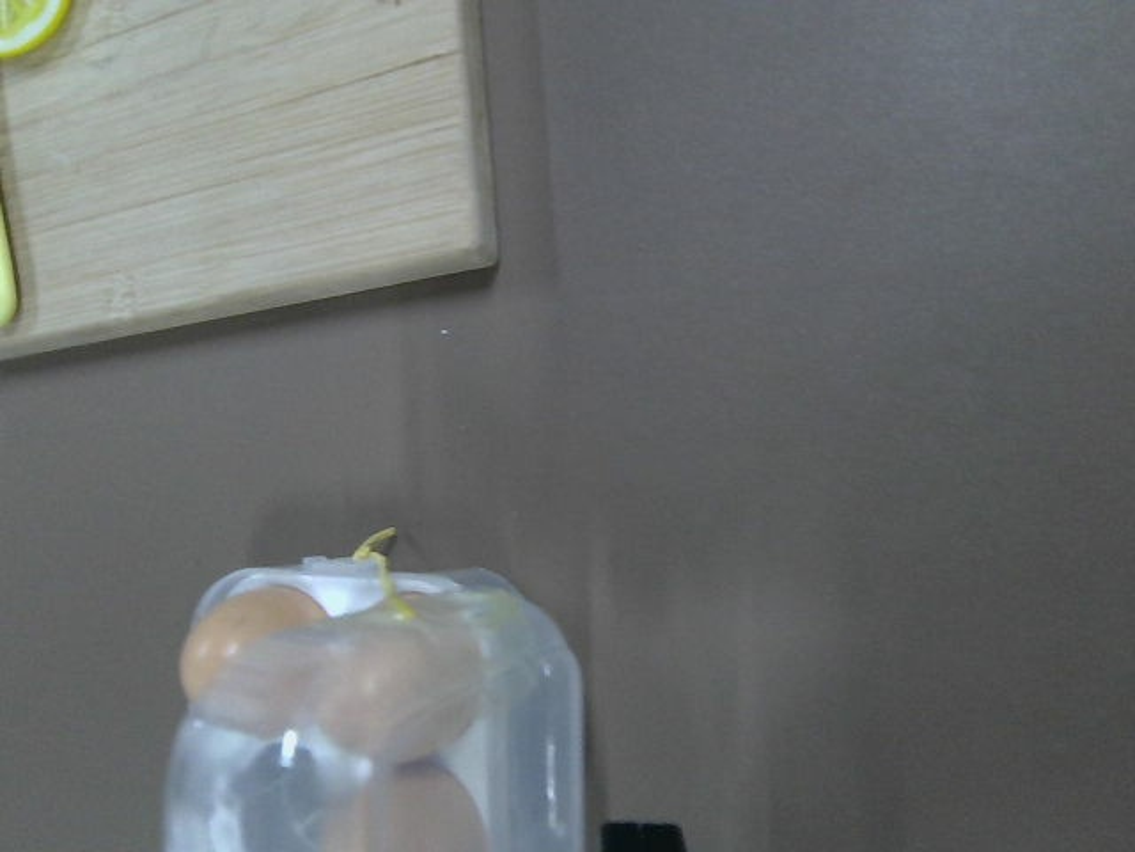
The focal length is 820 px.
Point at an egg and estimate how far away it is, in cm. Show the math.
Location: (258, 613)
Edge pixels: (180, 669), (301, 592)
Size in the image = √((301 - 180)² + (669 - 592)²) = 143 px
Real size ≈ 4.1 cm
Distance = focal length · real size / size in the image = 820 · 4.1 / 143 = 23.5 cm
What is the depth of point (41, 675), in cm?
32.7
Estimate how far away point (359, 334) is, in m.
0.282
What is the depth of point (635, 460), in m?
0.246
